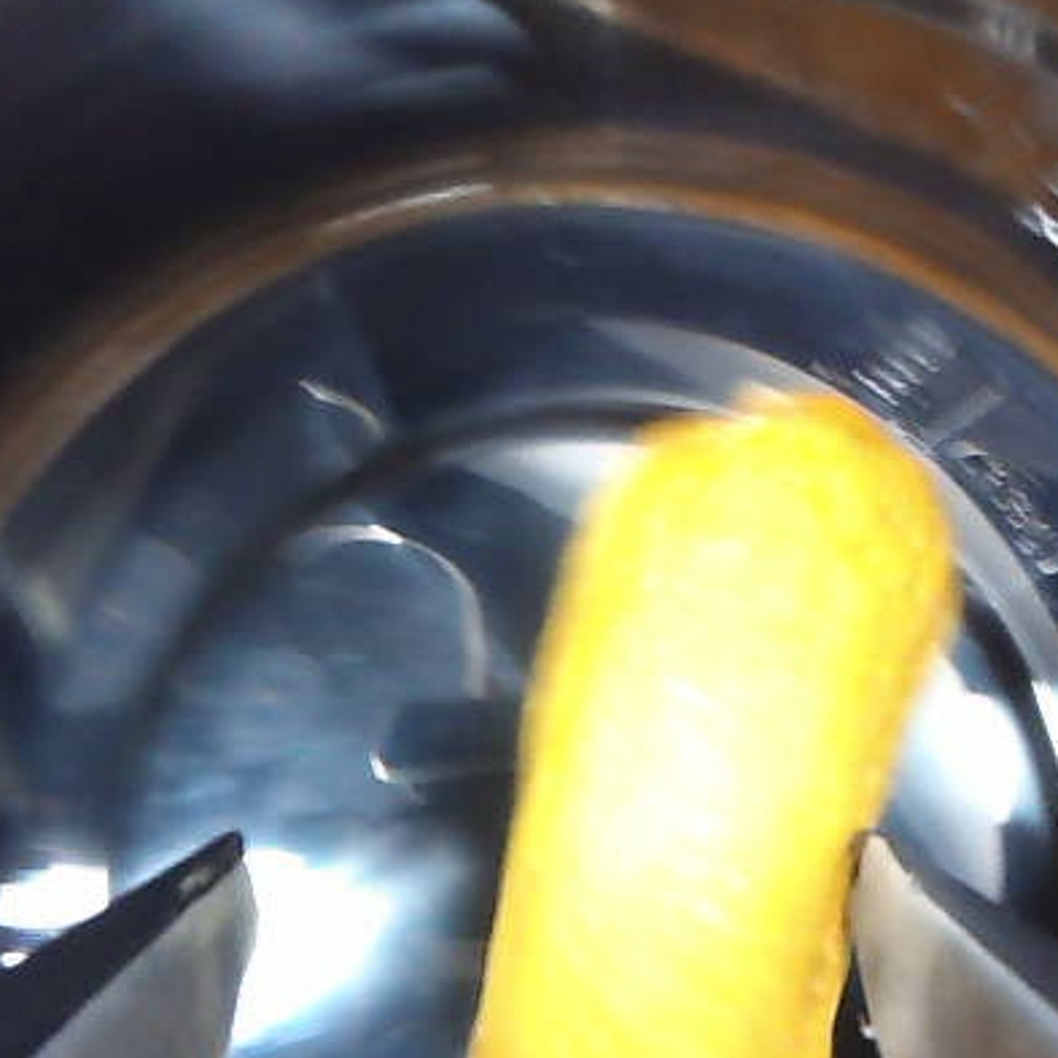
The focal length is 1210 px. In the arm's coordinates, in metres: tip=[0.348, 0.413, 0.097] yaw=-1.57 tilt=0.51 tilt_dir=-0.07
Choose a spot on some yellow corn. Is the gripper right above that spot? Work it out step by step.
Yellow corn: at (714, 878)
Spot straight below the gripper: (556, 863)
Offset right in the image ≈ 0.015 m
Offset up in the image ≈ -0.001 m
Image right, in the arm's axes = (cos(yaw), sin(yaw)) = (cos(-1.57), sin(-1.57)) = (0.001, -1.000)
Image up, in the arm's axes = (-sin(yaw), cos(yaw)) = (1.000, 0.001)
Move = offset right × image right + offset up × image up = 0.015 × (0.001, -1.000) + (-0.001) × (1.000, 0.001) = (-0.001, -0.015) m
New position = tip + move = (0.348, 0.413) + (-0.001, -0.015) = (0.347, 0.398) m
Distance to move = √((-0.001)² + (-0.015)²) = 0.015 m
Lined up (within 0.02 m)? 0.015 < 0.02, so yes
